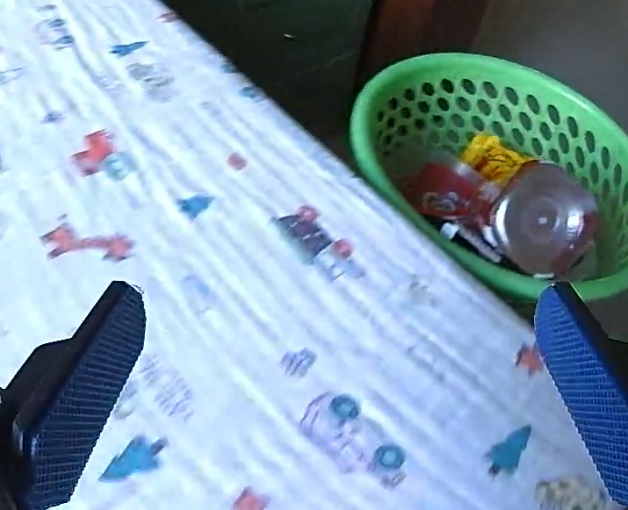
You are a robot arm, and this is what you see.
Quick one: depth of point [490, 444]?
9.4 in, roughly.
Tell me how far it is between point [540, 246] and point [592, 72].
About 82.6 in apart.
Of point [233, 470] and point [364, 298], which has the smaller depth?
Point [233, 470].
Depth estimate for point [540, 246], please.
I'd estimate 12.4 in.
Estimate the true distance between point [212, 274] and point [364, 298].
Roughly 3.1 in.
Tell me how far into the scene point [212, 274] sits, measured from the camera.
Roughly 10.9 in.
